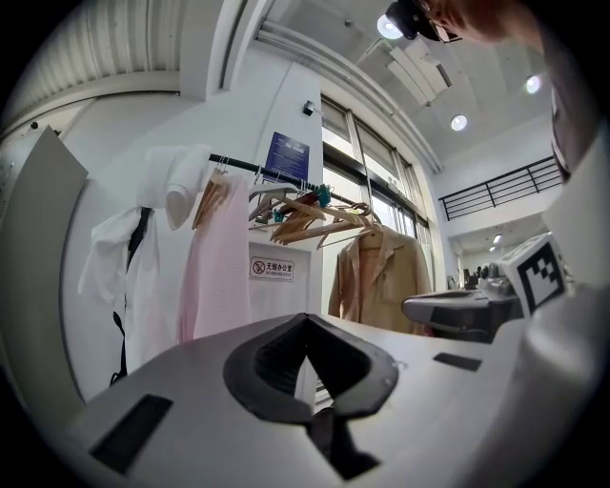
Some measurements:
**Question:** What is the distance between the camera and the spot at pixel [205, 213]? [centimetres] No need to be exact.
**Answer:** Approximately 35cm.

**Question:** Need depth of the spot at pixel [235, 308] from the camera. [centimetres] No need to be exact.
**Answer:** 18cm, roughly.

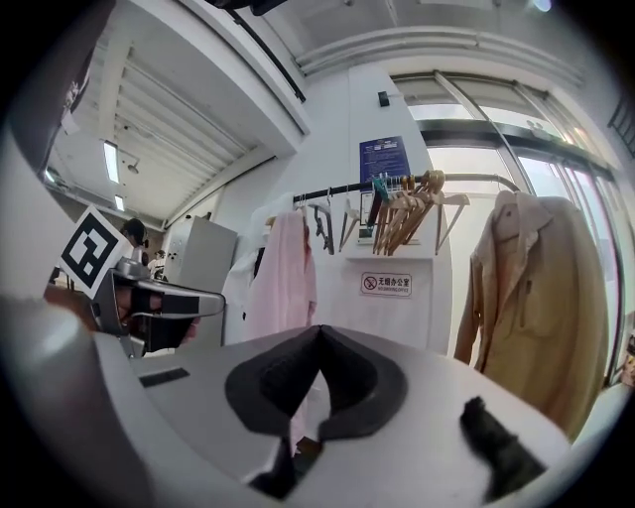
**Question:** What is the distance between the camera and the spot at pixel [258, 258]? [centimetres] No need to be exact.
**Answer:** Approximately 62cm.

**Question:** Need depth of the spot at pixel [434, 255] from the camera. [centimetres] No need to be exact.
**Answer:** 59cm, roughly.

